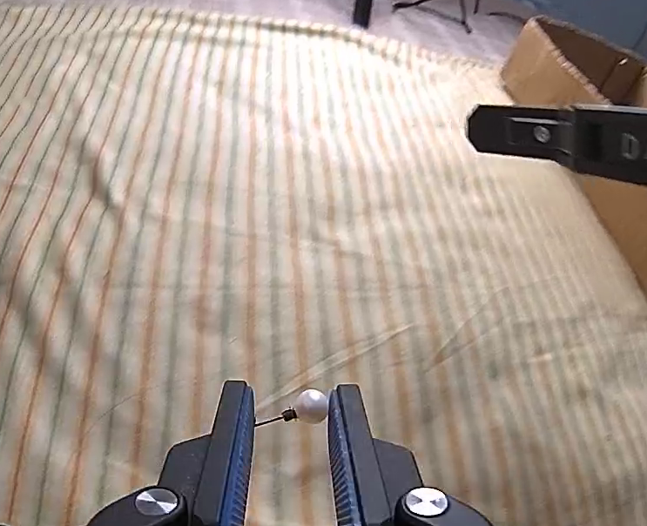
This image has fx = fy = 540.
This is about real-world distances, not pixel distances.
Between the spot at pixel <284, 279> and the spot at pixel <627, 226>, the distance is 218 mm.
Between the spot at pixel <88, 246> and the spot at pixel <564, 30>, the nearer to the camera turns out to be the spot at pixel <88, 246>.
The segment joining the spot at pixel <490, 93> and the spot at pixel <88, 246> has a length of 323 mm.
